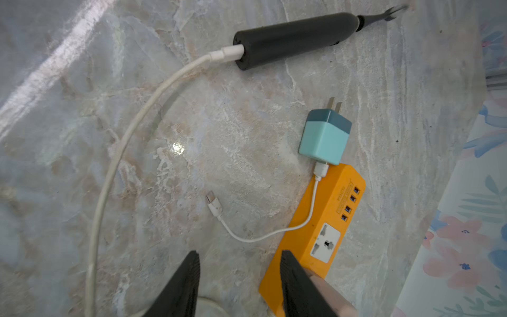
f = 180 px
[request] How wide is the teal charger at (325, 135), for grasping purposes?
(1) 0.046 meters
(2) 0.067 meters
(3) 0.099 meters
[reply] 1
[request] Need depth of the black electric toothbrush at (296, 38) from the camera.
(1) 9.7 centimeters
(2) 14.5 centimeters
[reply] 2
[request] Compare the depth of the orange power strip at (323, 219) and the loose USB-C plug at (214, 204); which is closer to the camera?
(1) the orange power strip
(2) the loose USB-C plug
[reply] 2
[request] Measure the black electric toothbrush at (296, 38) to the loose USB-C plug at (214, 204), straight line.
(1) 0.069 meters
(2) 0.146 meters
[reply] 2
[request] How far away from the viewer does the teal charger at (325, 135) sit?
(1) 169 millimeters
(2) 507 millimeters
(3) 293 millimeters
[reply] 1
